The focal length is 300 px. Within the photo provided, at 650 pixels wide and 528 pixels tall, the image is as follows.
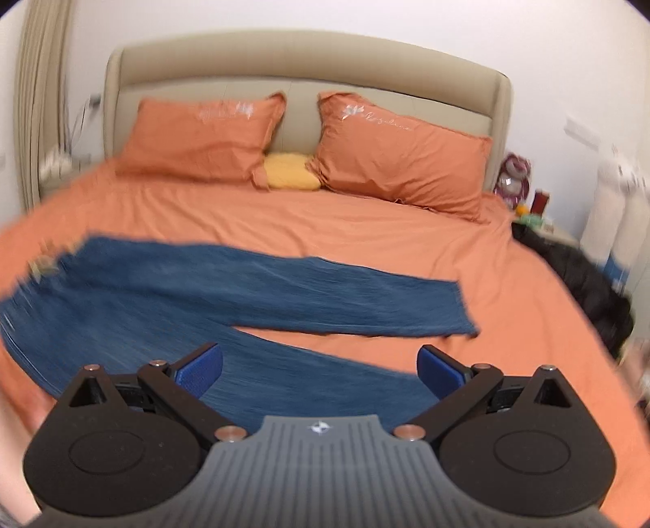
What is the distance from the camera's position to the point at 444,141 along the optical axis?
953 millimetres

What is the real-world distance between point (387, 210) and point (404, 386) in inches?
25.37

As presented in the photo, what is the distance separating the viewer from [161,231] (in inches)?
26.57

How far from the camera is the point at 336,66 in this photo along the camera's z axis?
98.9cm

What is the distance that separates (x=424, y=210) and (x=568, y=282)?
1.877 feet

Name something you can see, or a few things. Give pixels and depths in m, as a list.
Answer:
- jeans (203, 284): 0.510 m
- yellow cushion (291, 170): 0.991 m
- dark garment (585, 280): 0.799 m
- beige headboard (308, 69): 1.009 m

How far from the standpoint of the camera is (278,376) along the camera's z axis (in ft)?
1.295

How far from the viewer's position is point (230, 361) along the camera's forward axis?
40.3 centimetres

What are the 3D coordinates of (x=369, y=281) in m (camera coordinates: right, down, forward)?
(0.084, 0.008, 0.589)

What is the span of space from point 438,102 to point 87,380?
52.34 inches

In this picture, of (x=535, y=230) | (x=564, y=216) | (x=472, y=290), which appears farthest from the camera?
(x=564, y=216)

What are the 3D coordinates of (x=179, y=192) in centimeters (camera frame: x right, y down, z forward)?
(-47.8, -27.5, 87.5)

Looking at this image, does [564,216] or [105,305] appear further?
[564,216]

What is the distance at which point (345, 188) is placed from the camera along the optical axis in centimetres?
99.9

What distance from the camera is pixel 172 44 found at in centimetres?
93.8

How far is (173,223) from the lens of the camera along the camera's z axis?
71.6 centimetres

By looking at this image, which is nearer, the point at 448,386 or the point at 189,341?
the point at 448,386

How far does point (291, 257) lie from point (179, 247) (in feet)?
0.811
